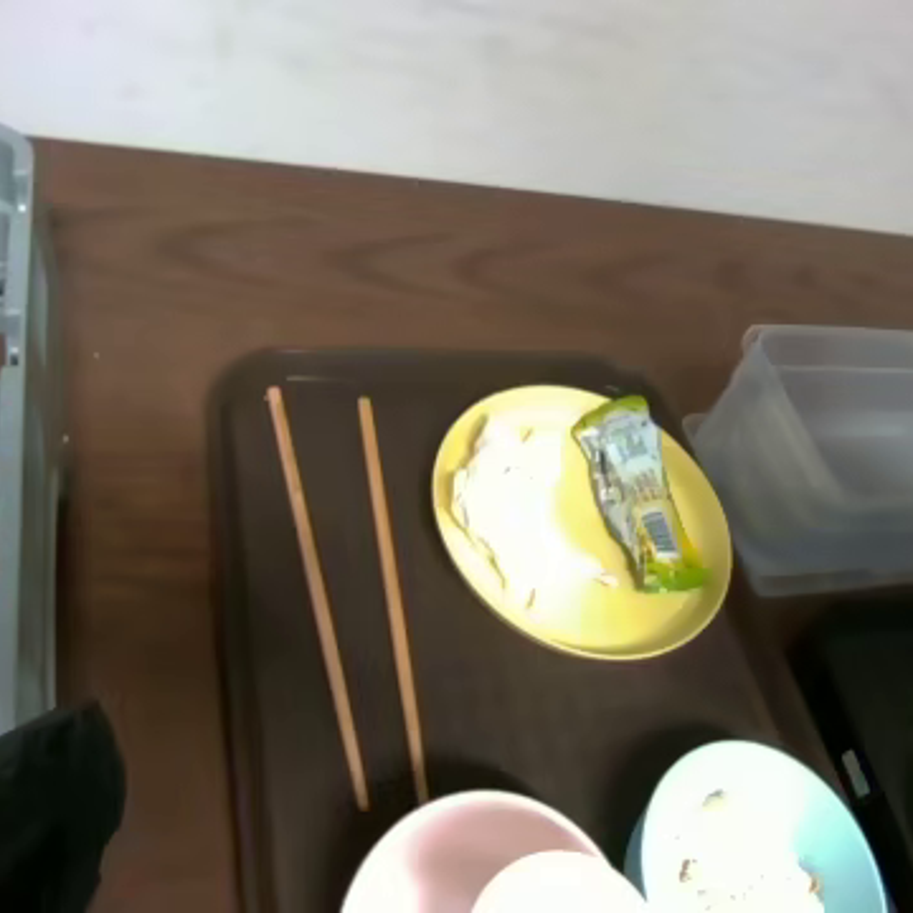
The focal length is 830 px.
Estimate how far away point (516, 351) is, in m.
0.569
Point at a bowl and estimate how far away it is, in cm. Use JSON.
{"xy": [779, 800], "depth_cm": 40.8}
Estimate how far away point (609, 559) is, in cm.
48.1
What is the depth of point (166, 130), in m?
0.571
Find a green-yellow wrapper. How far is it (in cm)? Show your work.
Pixel: (615, 432)
Edge pixels: (603, 512), (667, 489)
Apparent size = sqrt((667 - 603)^2 + (512 - 489)^2) = 68 px
Real size: about 4.0 cm
Distance = focal length * real size / apparent size = 830 * 4.0 / 68 = 48.8 cm
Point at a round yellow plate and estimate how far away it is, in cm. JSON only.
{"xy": [604, 622], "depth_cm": 45.5}
